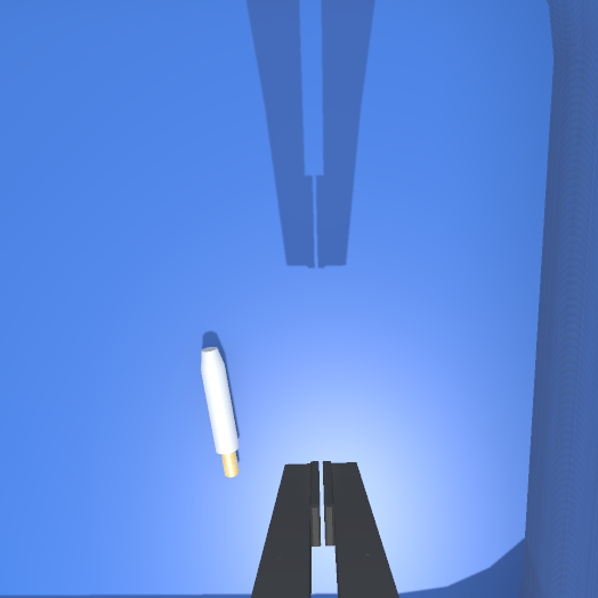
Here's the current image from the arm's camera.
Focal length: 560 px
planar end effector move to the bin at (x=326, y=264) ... right: 0.1 inches, up: 2.0 inches
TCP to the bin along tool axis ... 2.4 inches
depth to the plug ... 8.1 inches
